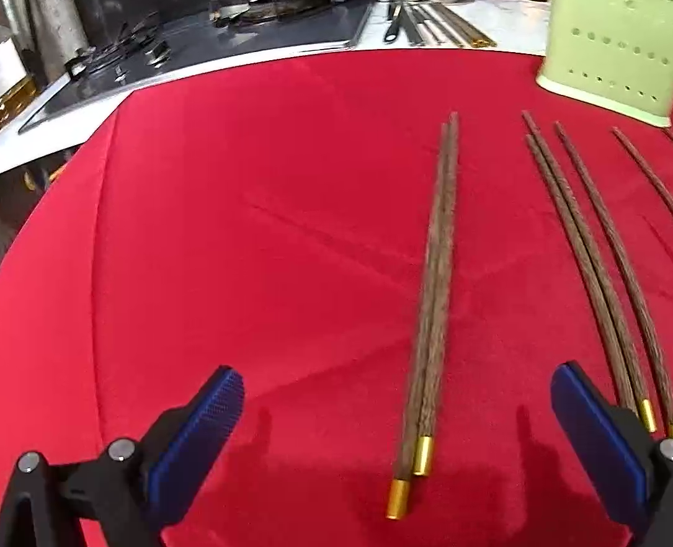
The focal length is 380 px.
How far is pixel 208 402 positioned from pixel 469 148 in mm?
228

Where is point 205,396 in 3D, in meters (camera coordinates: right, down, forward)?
(-0.037, 0.033, 0.098)

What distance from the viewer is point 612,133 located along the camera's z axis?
0.778 feet

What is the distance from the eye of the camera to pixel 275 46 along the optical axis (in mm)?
421

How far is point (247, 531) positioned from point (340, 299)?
116 mm

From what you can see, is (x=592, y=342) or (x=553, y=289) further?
(x=553, y=289)

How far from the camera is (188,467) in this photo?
0.08 meters

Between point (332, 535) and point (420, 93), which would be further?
point (420, 93)

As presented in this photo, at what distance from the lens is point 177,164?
289mm

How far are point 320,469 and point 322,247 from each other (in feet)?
0.38

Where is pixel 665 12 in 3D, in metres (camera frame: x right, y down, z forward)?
(0.252, -0.214, 0.163)

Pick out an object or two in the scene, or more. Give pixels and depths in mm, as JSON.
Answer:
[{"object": "pale green perforated utensil holder", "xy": [621, 33], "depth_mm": 204}, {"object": "red cloth", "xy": [273, 219], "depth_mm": 227}]

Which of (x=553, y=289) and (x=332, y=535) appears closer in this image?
(x=332, y=535)

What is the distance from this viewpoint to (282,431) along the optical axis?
0.493 ft

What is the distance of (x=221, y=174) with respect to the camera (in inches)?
10.56

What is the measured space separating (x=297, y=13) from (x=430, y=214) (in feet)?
1.62

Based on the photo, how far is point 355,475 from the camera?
13.5 cm

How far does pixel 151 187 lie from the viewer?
0.907 feet
